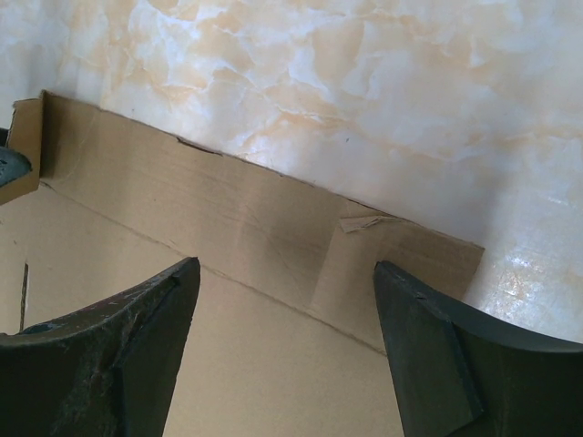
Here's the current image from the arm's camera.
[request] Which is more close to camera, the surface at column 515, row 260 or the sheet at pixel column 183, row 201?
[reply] The surface at column 515, row 260 sits closer.
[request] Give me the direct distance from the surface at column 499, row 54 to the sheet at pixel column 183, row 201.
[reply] Straight line: 15.3 centimetres.
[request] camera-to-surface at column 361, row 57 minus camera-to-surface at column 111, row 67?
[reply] Estimated -4.8 centimetres.
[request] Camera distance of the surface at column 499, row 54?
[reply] Maybe 12.6 centimetres.
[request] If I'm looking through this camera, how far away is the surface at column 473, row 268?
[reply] About 14.0 centimetres from the camera.
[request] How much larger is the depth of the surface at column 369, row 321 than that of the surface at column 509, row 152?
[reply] About 3.0 centimetres further away.
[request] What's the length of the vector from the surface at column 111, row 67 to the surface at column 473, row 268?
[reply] Looks like 20.5 centimetres.
